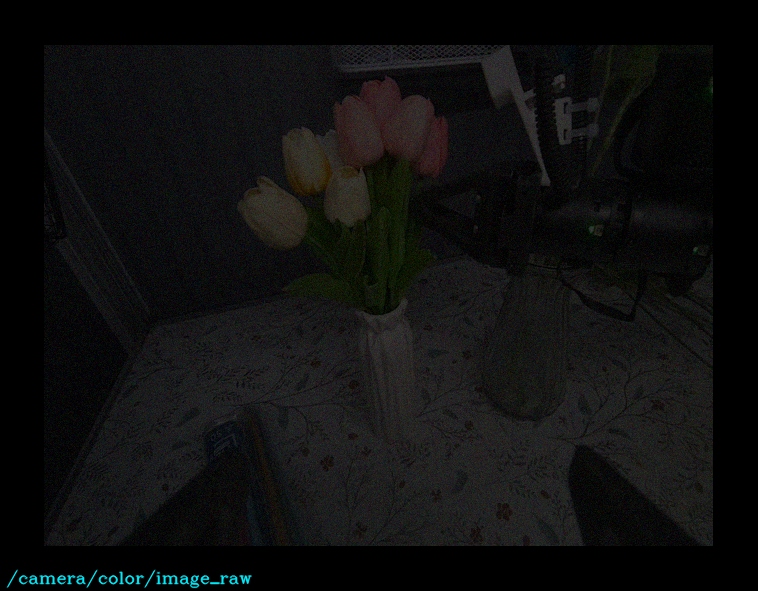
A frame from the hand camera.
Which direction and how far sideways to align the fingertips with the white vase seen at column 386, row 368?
1.8 cm left.

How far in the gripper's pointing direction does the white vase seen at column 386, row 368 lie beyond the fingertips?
The white vase seen at column 386, row 368 is 19.5 cm ahead.

